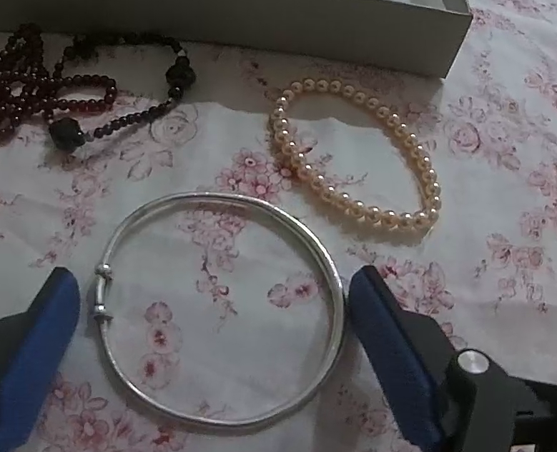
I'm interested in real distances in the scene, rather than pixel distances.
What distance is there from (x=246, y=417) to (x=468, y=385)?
0.188ft

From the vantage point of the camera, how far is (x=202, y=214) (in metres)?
0.132

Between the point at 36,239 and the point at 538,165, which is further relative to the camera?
the point at 538,165

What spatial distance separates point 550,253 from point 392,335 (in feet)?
0.290

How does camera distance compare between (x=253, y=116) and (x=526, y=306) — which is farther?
(x=253, y=116)

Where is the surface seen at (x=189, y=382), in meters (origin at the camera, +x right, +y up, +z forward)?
(-0.022, -0.042, 0.109)

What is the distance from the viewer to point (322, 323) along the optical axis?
12.1 centimetres

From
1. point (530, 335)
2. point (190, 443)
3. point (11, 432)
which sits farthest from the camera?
point (530, 335)

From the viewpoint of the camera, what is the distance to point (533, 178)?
0.155m

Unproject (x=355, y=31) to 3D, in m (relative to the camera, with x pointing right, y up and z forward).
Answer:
(0.031, 0.073, 0.155)

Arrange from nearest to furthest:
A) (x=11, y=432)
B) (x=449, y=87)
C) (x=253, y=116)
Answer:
(x=11, y=432), (x=253, y=116), (x=449, y=87)

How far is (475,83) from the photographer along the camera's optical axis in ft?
0.581

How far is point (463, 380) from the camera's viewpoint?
76 millimetres

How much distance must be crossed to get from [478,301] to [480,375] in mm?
58

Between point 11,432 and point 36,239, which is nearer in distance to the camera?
point 11,432

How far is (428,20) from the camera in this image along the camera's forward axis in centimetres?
14.7

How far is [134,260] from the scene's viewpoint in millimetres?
123

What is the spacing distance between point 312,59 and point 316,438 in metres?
0.138

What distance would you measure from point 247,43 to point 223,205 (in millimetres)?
72

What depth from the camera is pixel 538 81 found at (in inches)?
7.31

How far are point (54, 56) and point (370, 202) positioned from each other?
0.138 meters

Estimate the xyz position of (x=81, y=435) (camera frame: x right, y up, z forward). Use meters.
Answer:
(-0.049, -0.057, 0.098)

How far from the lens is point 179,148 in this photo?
14.2 centimetres
